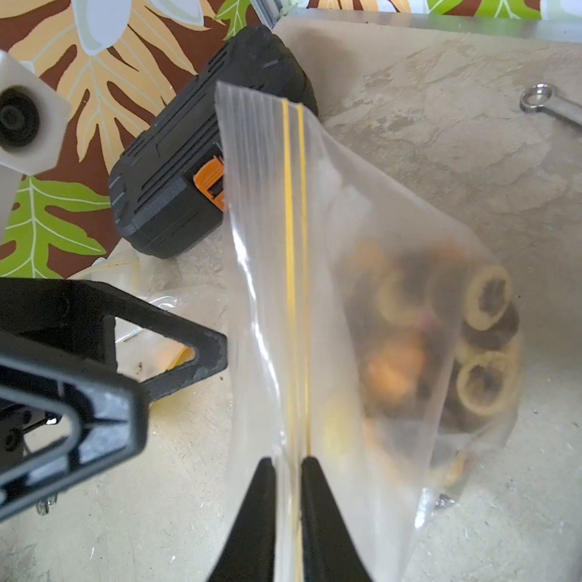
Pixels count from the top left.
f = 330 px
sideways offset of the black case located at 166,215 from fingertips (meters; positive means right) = -0.122
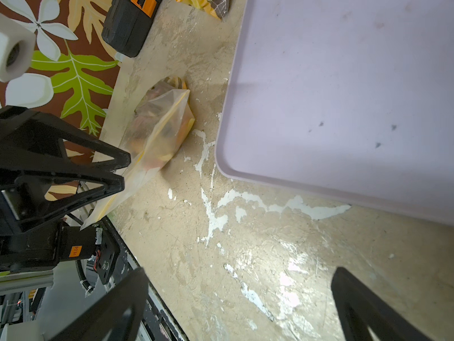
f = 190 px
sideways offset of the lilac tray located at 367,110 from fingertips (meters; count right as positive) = +0.100
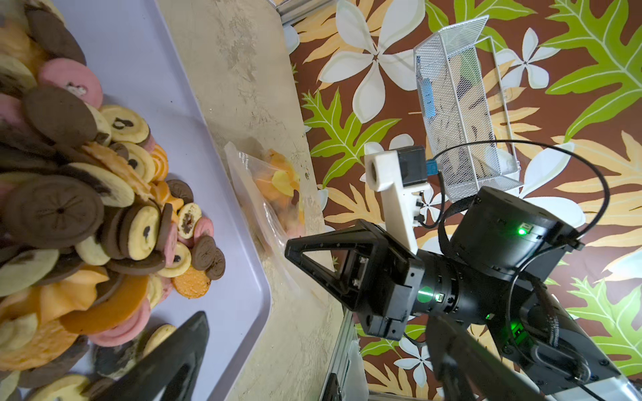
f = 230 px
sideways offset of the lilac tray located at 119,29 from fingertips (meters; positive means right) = -0.162
